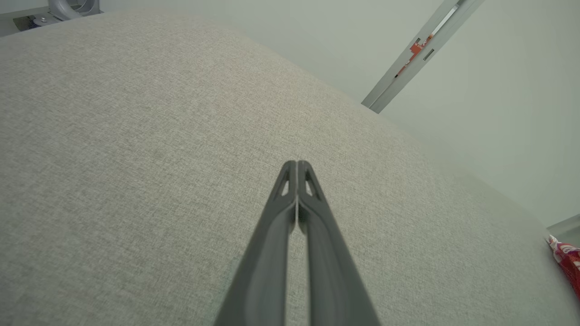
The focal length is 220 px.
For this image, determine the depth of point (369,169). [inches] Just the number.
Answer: 11.0
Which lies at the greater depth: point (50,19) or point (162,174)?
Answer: point (50,19)
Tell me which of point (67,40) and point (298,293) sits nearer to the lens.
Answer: point (298,293)
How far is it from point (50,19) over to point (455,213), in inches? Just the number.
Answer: 44.8
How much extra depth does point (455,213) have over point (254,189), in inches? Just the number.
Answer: 4.6
